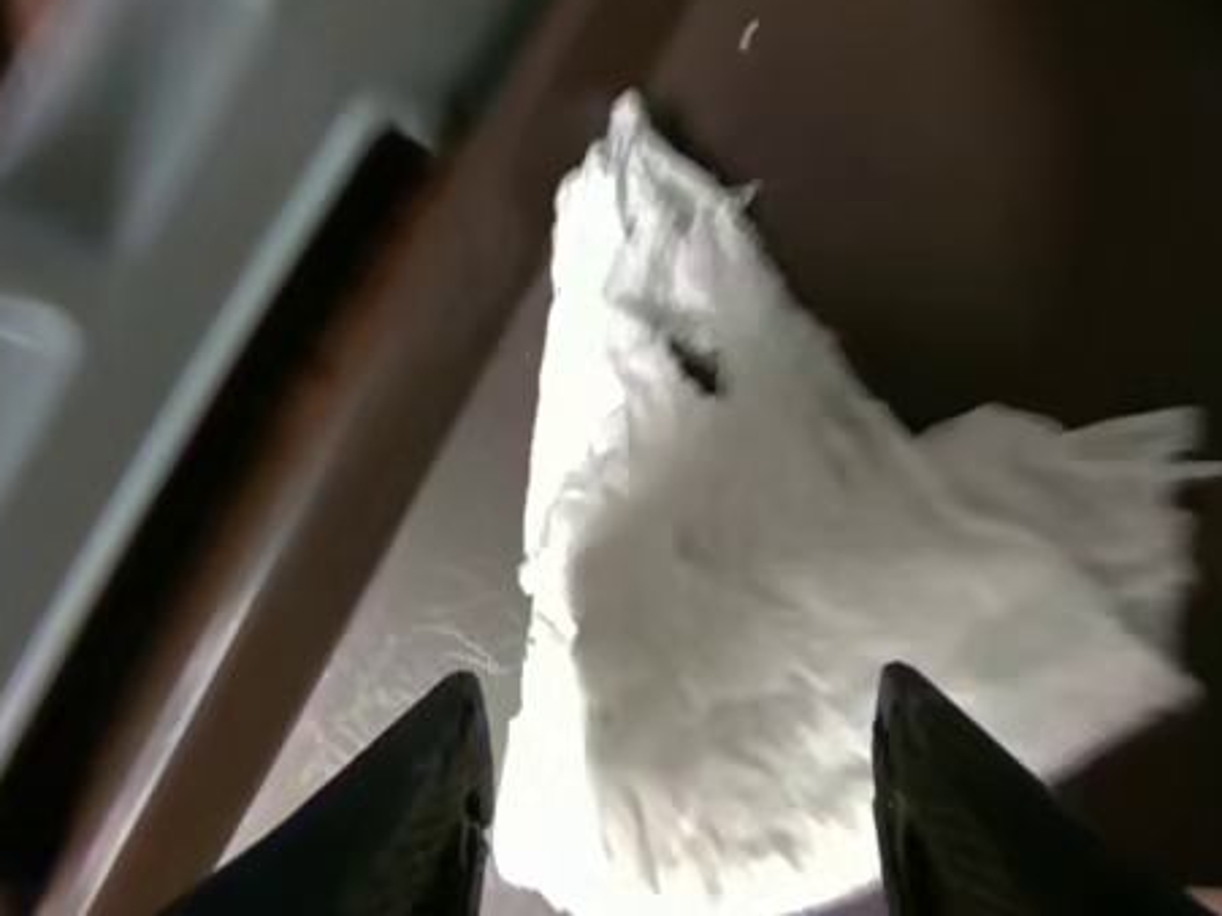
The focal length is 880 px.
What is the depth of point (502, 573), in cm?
14.4
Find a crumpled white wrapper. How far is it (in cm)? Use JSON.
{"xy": [808, 592], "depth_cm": 13.0}
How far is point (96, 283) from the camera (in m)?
0.090
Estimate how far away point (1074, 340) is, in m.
0.140
